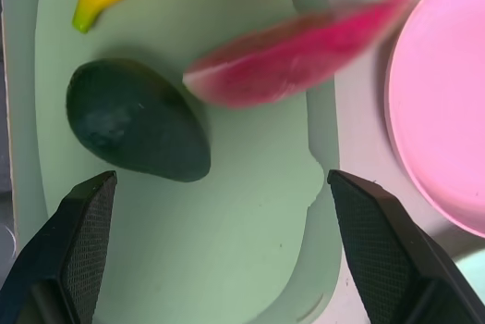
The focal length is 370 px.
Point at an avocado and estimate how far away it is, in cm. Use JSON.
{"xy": [127, 113], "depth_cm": 19.3}
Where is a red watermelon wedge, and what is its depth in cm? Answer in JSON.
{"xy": [264, 67], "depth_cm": 18.9}
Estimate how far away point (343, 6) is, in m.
0.250
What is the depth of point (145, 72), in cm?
20.7
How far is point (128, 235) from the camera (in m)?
0.238
